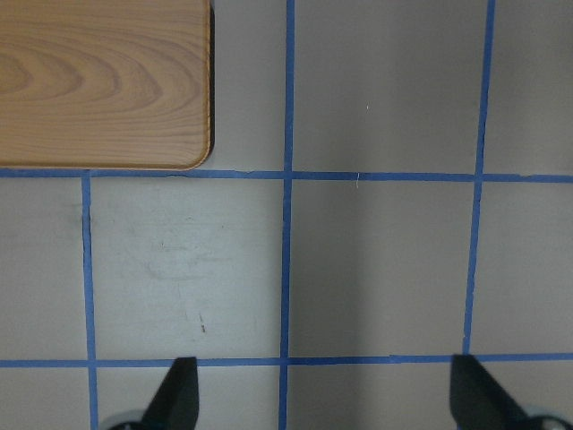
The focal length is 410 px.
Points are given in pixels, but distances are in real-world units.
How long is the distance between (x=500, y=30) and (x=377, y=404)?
49.8cm

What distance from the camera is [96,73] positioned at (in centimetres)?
47.7

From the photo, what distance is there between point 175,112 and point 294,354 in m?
0.334

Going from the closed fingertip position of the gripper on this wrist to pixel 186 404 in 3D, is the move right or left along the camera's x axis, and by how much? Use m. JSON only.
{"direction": "left", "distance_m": 0.045}

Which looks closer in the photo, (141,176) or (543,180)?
(141,176)

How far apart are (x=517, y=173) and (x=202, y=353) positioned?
1.505 feet

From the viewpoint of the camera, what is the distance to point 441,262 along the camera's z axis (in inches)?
20.89

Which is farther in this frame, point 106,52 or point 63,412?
point 63,412

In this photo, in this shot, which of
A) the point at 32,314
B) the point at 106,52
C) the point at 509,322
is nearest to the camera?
the point at 106,52

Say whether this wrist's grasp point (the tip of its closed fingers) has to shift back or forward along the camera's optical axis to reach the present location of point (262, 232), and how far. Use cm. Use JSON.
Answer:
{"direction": "forward", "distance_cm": 35.2}

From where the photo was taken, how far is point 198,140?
492 millimetres

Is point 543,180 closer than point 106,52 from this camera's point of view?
No

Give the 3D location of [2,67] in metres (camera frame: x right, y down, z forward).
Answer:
(-0.329, -0.167, 0.470)

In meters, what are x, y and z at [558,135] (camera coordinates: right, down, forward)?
(0.338, -0.099, 0.521)

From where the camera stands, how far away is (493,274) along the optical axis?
53.7 cm

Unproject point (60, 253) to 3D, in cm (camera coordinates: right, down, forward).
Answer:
(-27.8, 4.7, 50.0)

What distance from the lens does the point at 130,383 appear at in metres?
0.523

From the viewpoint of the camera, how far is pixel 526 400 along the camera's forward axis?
0.561 m

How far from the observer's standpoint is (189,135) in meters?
0.491

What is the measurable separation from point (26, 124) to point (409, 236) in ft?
1.567

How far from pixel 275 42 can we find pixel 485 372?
44.4 centimetres

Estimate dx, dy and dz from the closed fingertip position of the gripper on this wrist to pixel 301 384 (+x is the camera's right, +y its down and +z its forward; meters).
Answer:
(0.002, 0.163, 0.377)

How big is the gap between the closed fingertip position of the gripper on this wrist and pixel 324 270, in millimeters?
363

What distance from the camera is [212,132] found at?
0.494 m

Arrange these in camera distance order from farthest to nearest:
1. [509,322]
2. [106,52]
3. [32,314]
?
[509,322] → [32,314] → [106,52]

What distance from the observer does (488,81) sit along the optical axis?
508mm

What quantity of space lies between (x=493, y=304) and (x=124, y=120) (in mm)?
517
